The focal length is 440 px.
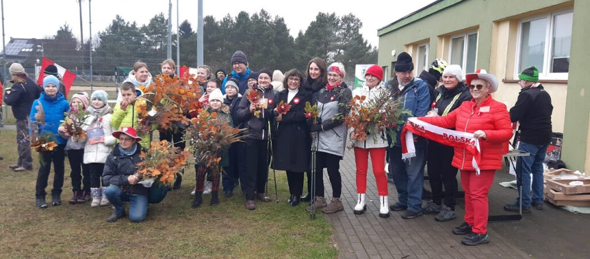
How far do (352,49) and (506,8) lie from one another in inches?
1722

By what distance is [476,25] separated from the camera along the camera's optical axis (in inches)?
419

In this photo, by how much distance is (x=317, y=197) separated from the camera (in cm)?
618

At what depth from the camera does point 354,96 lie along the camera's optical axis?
18.2 feet

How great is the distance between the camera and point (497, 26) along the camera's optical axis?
980cm

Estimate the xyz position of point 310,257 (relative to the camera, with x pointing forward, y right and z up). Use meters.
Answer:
(4.40, 0.15, -1.29)

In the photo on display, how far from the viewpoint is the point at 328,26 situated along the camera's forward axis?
5238 centimetres

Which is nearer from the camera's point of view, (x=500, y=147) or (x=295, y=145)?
(x=500, y=147)

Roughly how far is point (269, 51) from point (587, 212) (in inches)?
1834

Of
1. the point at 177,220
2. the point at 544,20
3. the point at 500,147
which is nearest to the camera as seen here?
the point at 500,147

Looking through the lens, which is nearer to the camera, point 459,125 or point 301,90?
point 459,125

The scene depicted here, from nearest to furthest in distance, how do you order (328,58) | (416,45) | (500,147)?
(500,147) → (416,45) → (328,58)

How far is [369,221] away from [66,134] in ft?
13.7

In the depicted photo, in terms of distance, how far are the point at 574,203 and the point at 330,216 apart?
3399 millimetres

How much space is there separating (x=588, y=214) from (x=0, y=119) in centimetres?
1717

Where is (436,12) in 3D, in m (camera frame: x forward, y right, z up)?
(13.01, 4.21, 3.48)

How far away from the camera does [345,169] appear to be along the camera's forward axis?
9156 millimetres

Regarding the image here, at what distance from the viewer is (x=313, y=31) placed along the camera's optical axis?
52.1m

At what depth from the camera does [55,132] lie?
6.14 m

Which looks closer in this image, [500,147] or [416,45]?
[500,147]

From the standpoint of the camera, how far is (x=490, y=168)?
4.67 metres

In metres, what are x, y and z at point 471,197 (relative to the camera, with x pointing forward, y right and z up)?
(4.84, 1.96, -0.75)

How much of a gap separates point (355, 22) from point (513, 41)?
4737 cm
